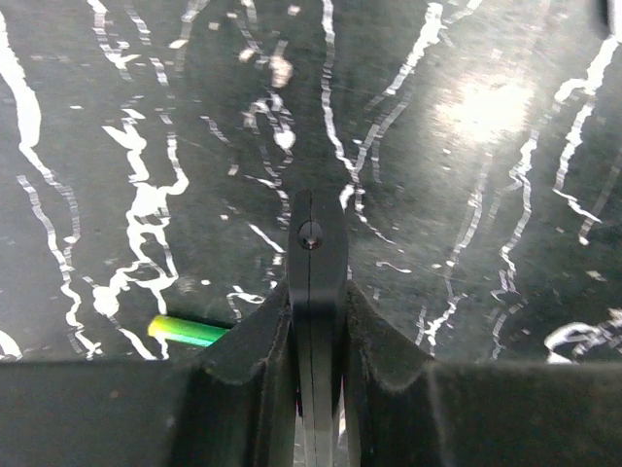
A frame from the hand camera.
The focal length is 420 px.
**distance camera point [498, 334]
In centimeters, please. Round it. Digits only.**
18

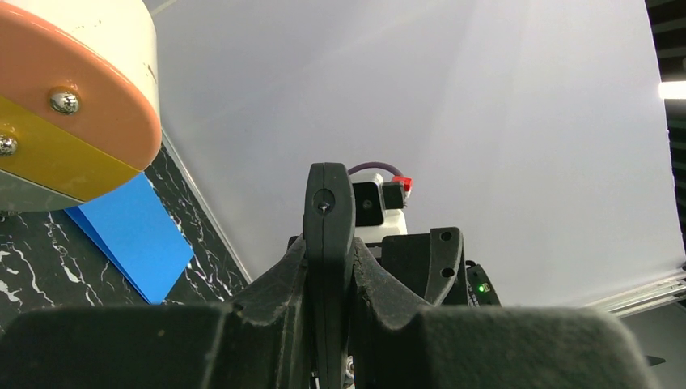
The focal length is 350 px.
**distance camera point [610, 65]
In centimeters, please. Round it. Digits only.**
67

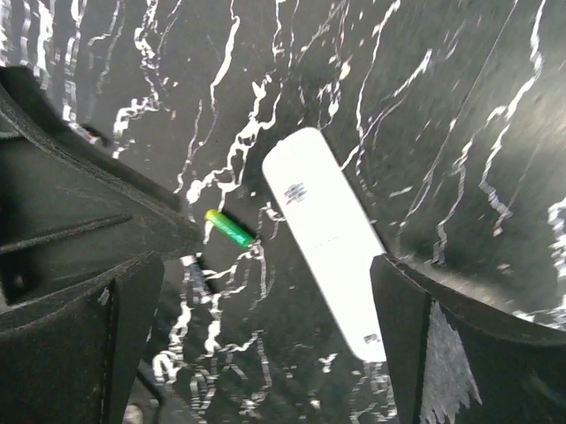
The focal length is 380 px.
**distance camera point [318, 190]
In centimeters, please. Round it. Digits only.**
23

